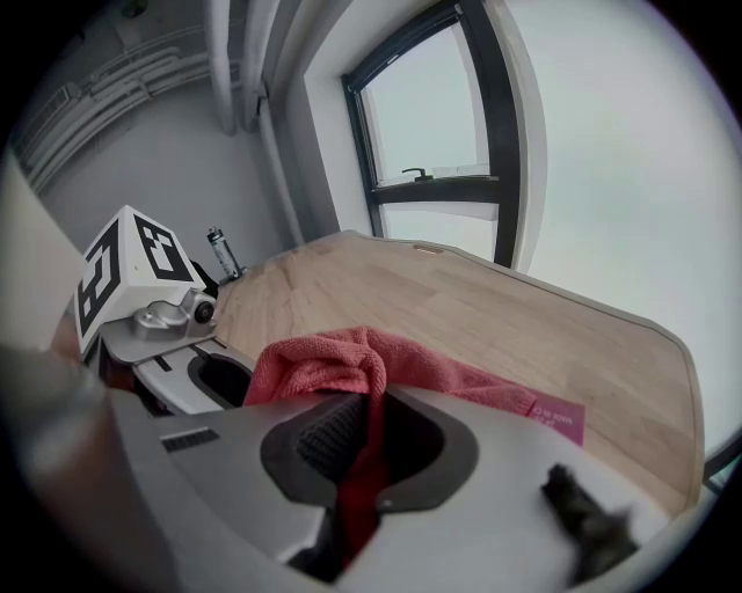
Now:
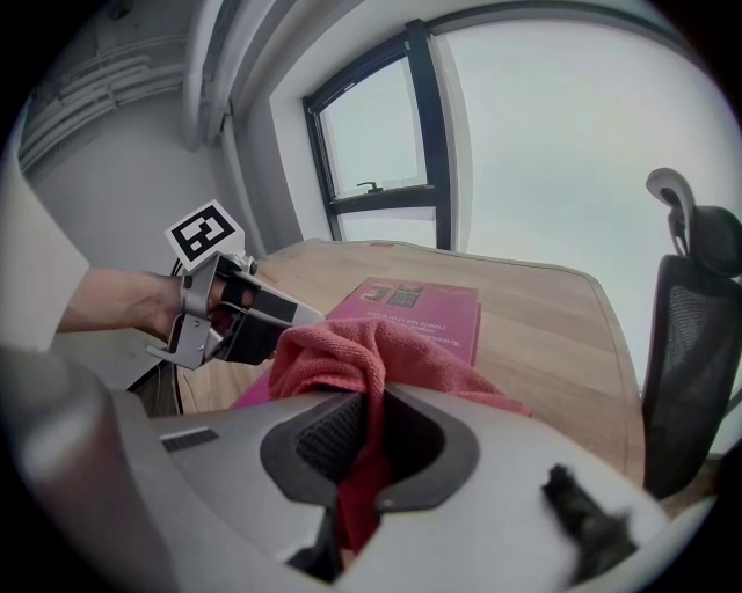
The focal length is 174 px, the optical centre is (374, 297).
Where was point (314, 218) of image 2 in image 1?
[353, 207]
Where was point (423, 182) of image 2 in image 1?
[484, 172]
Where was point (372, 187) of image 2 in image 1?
[420, 174]
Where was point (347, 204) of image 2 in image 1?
[390, 193]
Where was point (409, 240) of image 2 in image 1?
[463, 246]
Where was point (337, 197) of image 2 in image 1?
[380, 184]
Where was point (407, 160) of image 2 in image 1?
[465, 144]
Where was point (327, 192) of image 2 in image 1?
[369, 179]
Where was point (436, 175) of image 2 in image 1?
[501, 165]
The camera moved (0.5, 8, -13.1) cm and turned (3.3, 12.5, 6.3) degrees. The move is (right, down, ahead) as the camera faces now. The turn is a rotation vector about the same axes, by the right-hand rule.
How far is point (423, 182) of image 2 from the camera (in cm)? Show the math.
Match in image 1: (484, 172)
Lens distortion: too large to triangulate
Depth by eye ≈ 81.1 cm
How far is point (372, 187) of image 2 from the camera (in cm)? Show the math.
Match in image 1: (420, 174)
Lens distortion: too large to triangulate
Depth by eye ≈ 100.3 cm
